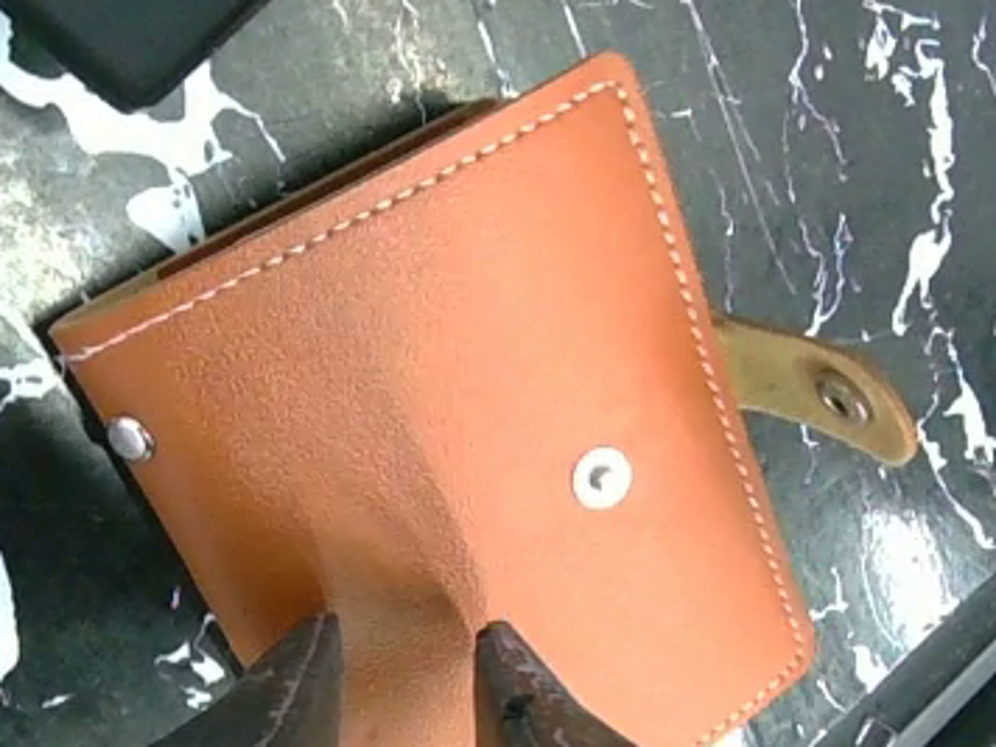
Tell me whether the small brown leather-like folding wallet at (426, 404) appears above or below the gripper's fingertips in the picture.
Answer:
above
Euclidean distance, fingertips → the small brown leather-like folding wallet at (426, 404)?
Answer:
1.3 inches
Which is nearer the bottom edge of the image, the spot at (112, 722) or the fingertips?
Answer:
the spot at (112, 722)
